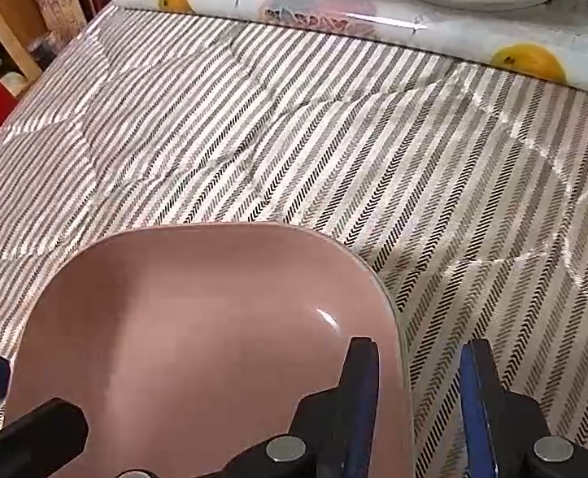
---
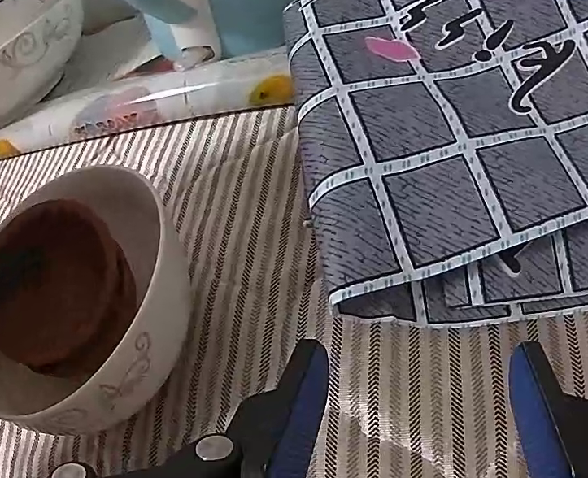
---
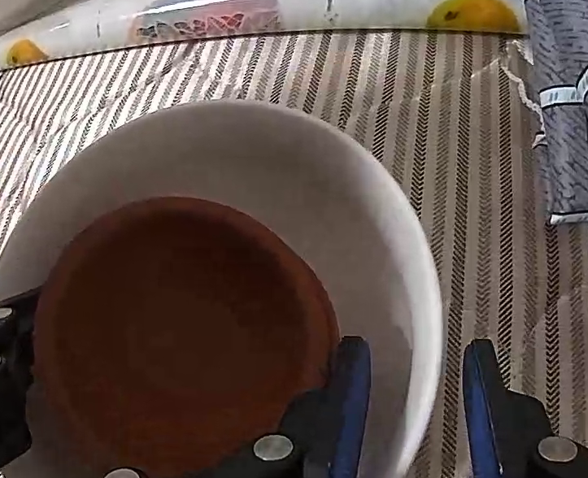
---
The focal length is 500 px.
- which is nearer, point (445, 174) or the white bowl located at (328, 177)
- the white bowl located at (328, 177)
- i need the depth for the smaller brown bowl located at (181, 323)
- roughly 12.6 cm
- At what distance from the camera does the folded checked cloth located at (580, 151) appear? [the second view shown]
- roughly 17.9 cm
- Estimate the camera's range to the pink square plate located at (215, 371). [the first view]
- roughly 18.1 cm
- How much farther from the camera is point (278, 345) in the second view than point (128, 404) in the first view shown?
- 3.0 cm
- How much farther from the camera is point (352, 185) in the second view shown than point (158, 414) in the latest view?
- 5.9 cm
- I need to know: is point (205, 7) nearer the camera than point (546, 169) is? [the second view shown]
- no
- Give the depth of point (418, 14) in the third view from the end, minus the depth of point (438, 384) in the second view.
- 5.0 cm
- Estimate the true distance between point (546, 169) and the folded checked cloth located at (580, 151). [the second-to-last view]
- roughly 2.1 cm
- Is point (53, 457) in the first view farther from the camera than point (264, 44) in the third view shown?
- no
